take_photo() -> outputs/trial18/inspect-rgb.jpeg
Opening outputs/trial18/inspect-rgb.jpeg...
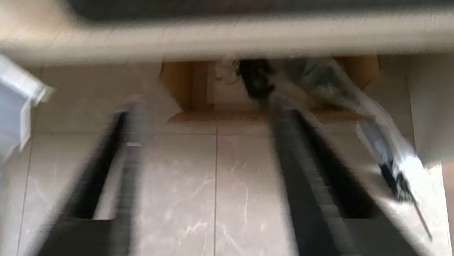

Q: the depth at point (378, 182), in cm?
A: 112.9
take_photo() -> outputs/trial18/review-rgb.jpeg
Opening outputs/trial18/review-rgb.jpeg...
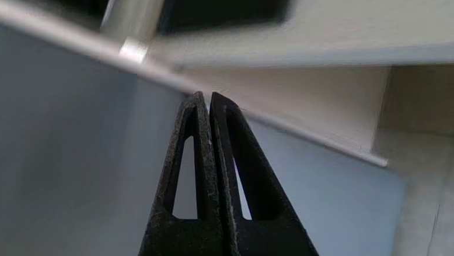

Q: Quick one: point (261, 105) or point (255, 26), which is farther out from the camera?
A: point (261, 105)
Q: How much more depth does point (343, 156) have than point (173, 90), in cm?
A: 30.3
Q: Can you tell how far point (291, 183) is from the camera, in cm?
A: 74.4
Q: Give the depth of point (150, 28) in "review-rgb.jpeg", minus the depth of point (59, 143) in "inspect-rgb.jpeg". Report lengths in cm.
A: -51.7
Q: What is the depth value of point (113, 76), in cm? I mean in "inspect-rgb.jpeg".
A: 120.3
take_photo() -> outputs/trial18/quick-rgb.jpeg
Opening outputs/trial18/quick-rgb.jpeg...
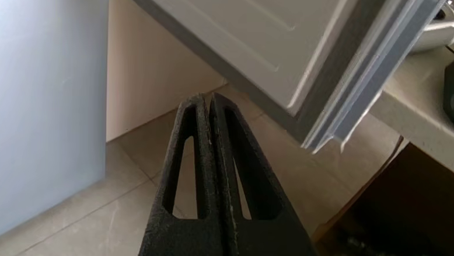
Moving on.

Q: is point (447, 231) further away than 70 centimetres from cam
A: yes
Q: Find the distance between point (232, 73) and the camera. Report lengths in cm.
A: 51.5
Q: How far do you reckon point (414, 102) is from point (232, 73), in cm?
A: 23.0
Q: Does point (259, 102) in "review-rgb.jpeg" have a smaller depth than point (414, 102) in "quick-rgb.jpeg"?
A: no
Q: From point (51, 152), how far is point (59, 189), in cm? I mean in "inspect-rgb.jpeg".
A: 12.8
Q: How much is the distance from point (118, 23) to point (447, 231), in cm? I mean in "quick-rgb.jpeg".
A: 110.3
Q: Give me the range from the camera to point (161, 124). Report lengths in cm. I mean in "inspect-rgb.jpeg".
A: 115.4
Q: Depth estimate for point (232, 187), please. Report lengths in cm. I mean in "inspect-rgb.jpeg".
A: 110.3
